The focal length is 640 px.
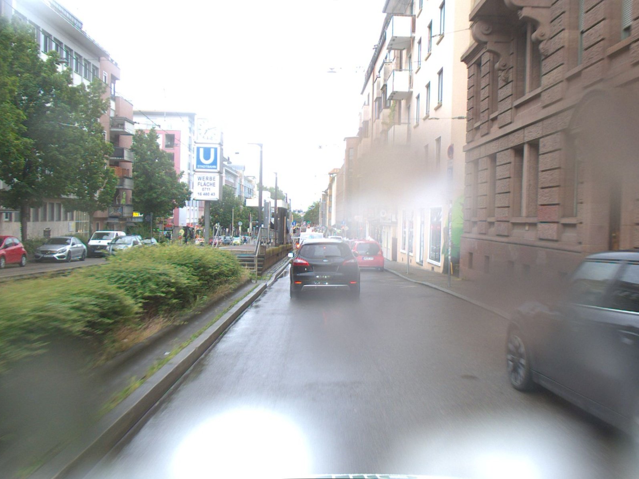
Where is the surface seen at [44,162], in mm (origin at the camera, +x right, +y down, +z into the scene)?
(-17477, -4687, 41299)

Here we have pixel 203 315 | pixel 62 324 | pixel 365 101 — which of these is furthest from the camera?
pixel 365 101

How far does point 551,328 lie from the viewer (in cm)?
582

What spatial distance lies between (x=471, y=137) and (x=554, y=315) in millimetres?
18562

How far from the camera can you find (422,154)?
34.3m

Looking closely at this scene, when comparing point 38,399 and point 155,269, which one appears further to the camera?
point 155,269

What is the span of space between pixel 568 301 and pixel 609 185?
8.29 m

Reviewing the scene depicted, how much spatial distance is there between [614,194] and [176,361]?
975 cm

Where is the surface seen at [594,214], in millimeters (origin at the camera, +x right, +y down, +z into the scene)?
(5600, -490, 13021)

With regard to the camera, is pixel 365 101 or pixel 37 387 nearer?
pixel 37 387

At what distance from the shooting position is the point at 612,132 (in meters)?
12.1

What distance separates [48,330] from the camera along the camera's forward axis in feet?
16.9

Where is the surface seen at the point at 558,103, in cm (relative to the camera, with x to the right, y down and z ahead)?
(557, -300, 1486)

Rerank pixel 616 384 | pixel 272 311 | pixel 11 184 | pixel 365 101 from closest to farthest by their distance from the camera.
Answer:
1. pixel 616 384
2. pixel 272 311
3. pixel 11 184
4. pixel 365 101

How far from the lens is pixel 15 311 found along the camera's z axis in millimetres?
4866

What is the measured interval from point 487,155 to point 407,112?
19.3m

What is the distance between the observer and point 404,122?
3777 cm

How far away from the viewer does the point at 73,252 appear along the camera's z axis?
122ft

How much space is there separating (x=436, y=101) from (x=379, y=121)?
22.6m

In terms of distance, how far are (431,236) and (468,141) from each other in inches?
324

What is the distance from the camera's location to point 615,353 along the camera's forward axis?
460 centimetres

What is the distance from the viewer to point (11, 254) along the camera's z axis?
1196 inches

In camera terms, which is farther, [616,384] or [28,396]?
[28,396]
